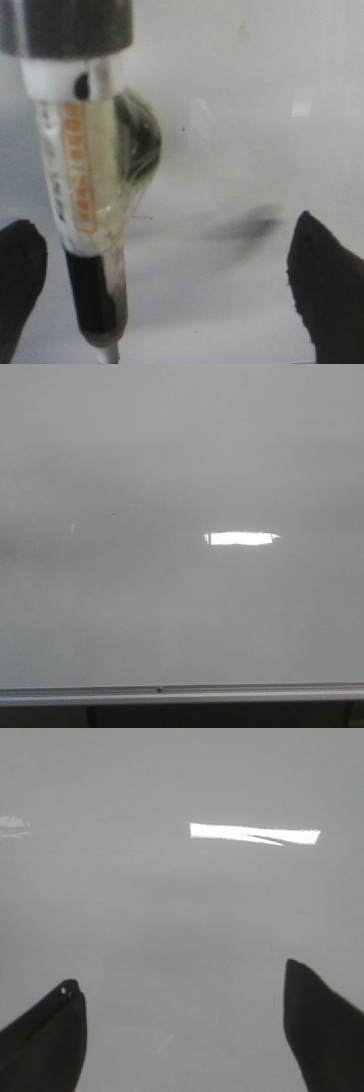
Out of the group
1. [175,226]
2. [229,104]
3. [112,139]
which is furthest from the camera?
[175,226]

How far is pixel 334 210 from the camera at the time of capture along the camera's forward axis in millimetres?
144

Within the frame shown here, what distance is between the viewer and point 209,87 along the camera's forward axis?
4.01 inches

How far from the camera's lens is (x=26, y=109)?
10.1cm

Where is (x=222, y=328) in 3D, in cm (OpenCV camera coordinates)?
(2.2, 7.9, 20.8)

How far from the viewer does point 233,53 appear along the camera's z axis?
3.75 inches

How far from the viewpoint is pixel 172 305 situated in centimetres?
18.7

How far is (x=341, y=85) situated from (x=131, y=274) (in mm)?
113

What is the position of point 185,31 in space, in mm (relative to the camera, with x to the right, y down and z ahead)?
(1, -37, 90)

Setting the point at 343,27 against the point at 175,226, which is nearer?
the point at 343,27

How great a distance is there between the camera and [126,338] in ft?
0.688

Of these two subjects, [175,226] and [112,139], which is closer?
[112,139]

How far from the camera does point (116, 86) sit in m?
0.079

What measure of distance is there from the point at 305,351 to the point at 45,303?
0.161 meters

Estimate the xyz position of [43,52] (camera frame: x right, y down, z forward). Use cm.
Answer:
(-2.5, -2.3, 6.6)

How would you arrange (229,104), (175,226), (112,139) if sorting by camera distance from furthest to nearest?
(175,226) → (229,104) → (112,139)

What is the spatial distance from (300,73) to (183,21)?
0.035 meters

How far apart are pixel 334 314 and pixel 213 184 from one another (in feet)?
0.173

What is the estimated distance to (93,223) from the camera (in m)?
0.091

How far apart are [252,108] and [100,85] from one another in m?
0.050

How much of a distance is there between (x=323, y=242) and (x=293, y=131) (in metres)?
0.035

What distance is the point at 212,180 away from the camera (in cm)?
12.7

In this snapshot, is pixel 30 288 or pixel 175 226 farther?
pixel 175 226
